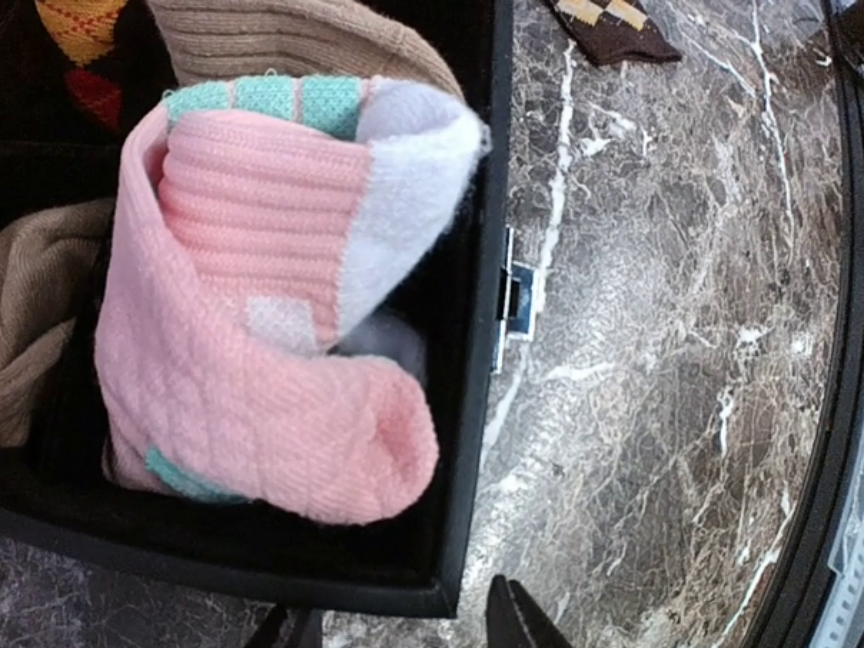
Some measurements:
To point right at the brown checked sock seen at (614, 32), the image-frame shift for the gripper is up.
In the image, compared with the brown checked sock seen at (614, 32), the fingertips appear lower.
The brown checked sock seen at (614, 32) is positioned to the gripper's right.
